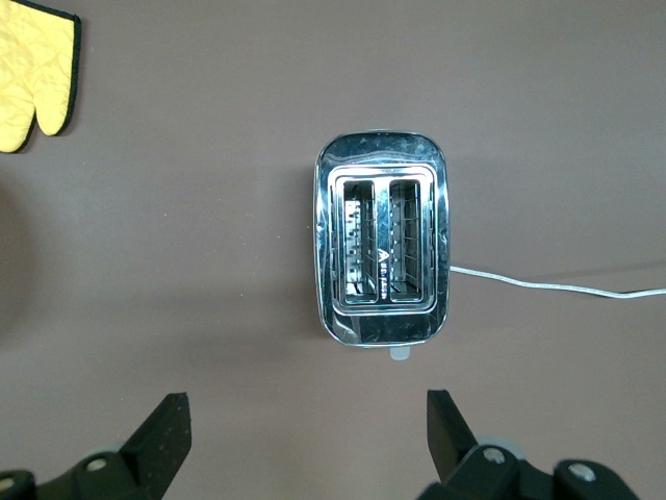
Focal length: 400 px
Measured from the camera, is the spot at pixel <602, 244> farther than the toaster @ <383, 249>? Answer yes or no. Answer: yes
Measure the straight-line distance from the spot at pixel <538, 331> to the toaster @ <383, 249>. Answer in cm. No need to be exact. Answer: approximately 36 cm
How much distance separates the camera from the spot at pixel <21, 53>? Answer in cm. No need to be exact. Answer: approximately 59 cm
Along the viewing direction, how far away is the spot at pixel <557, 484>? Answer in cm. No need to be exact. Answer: approximately 10 cm
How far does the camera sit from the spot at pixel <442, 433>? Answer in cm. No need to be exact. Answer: approximately 13 cm
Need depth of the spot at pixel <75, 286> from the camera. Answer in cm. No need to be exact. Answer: approximately 63 cm
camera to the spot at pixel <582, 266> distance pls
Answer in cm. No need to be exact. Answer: approximately 64 cm
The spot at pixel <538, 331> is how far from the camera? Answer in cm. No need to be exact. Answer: approximately 65 cm
